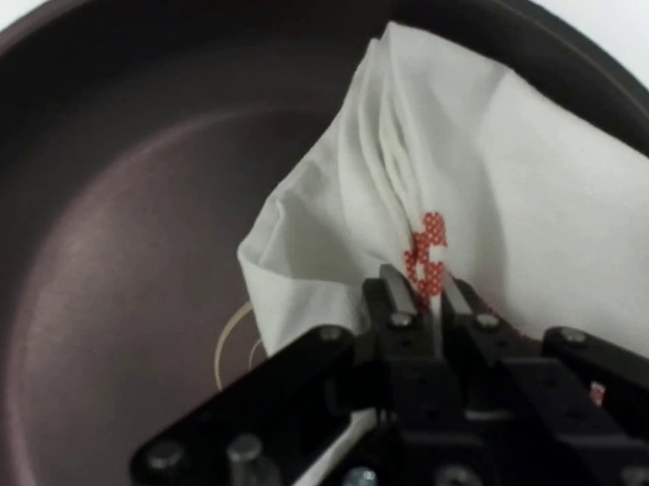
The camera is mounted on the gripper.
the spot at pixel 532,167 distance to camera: 0.154 m
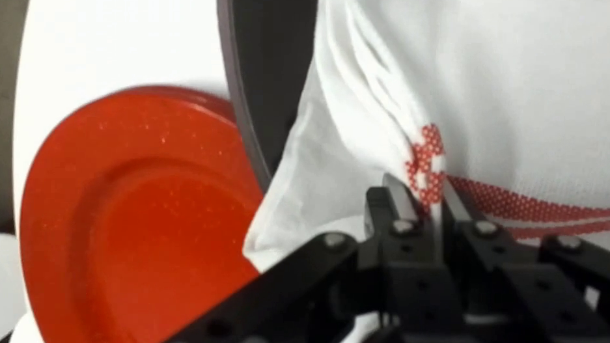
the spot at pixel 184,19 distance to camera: 0.251 m
